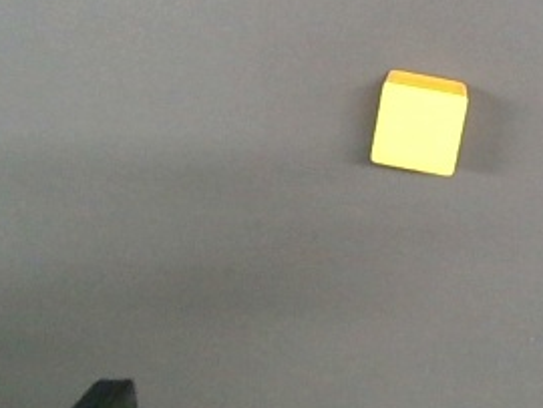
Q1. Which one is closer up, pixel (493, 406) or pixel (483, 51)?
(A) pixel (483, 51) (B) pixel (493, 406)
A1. A

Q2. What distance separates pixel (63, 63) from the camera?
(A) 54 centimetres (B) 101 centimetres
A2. A

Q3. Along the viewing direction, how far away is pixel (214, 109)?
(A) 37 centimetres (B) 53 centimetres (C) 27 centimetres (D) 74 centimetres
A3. B

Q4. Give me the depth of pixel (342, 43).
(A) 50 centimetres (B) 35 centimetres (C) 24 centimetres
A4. A

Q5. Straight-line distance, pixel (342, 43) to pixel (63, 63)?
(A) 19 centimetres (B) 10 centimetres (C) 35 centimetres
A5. A

